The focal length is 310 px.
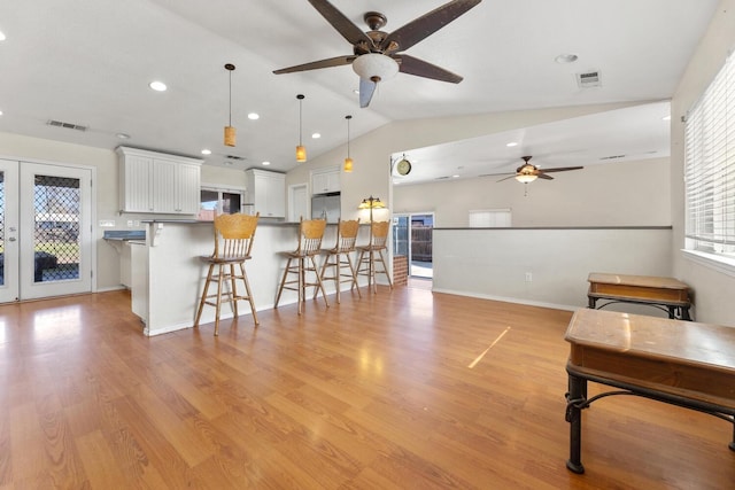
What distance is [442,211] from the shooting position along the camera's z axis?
849 centimetres

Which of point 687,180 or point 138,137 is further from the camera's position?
point 138,137

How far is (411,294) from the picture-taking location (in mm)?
4699

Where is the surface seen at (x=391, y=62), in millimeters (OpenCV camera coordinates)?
(171, -1327, 2227)

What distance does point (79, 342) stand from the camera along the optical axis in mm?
2662

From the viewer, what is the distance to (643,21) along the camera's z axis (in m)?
2.09

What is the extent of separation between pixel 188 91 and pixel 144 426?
3853 mm

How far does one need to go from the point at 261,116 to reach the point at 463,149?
3.31 m

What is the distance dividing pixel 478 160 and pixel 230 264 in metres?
5.03

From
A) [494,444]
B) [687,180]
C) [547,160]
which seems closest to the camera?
[494,444]

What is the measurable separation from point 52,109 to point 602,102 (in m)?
6.66

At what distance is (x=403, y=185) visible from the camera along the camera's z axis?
9125 mm

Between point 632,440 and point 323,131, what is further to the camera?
point 323,131

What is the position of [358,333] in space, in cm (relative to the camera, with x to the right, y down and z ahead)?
(-8, 82, 285)

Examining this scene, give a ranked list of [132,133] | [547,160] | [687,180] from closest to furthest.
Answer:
1. [687,180]
2. [132,133]
3. [547,160]

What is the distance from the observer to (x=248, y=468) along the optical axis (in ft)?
4.06

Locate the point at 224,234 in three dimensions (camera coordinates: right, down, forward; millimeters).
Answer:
(-1328, -96, 2846)

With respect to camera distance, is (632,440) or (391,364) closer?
(632,440)

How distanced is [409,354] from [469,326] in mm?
996

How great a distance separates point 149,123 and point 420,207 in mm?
6482

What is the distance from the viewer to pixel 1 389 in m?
1.86

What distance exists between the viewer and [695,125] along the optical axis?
94.1 inches

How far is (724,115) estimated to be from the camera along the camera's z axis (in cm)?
182
